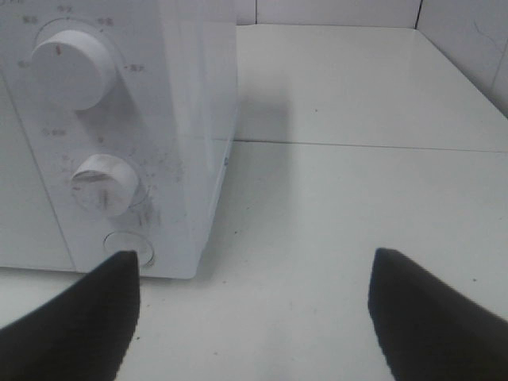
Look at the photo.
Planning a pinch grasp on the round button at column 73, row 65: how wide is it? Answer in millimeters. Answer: 38 mm
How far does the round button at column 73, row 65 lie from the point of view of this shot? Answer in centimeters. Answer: 19.8 cm
